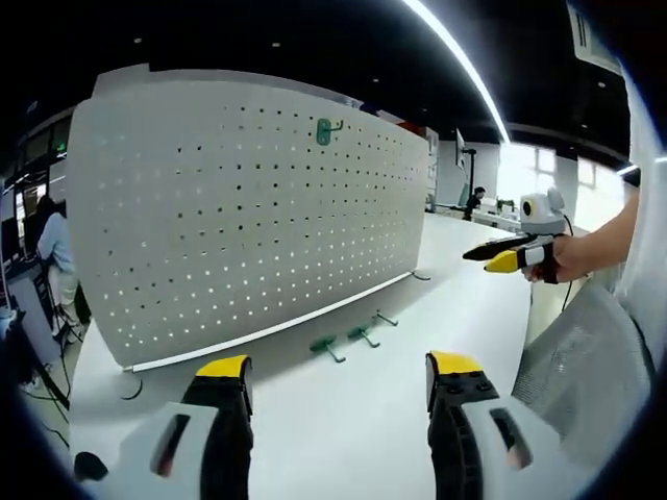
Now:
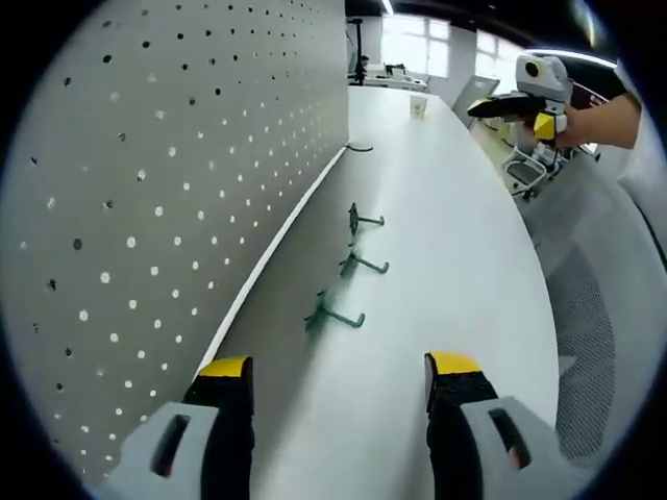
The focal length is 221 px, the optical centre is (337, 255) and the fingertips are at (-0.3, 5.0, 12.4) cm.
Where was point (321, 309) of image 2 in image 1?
[325, 346]
